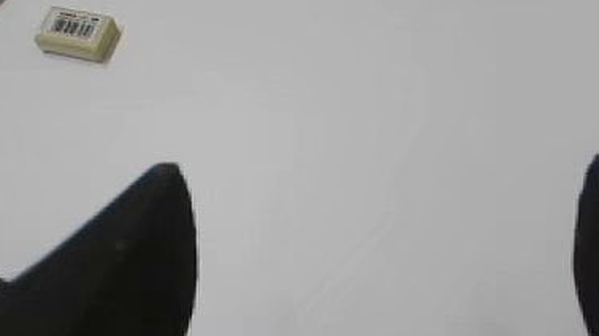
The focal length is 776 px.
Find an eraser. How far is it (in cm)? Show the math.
Location: (76, 32)
Edges: (73, 57), (83, 12)
Span in pixels = sqrt((83 - 73)^2 + (57 - 12)^2) = 46 px
True span ≈ 2.3 cm
Depth = focal length * true span / span in pixels = 776 * 2.3 / 46 = 38.8 cm
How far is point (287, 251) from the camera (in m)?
0.336
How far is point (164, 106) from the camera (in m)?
0.372
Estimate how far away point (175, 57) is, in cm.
38.8
